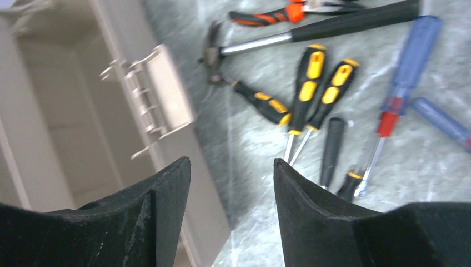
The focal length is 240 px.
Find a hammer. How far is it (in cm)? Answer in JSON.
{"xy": [399, 12], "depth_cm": 23.5}
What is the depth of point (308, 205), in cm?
7.6
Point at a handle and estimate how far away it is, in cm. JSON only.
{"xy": [272, 109], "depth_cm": 28.7}
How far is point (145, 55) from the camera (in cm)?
30.8
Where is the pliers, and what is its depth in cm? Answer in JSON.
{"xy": [291, 14], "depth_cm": 27.4}
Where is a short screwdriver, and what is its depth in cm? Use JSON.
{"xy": [309, 69], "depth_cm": 26.3}
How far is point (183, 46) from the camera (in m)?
0.356
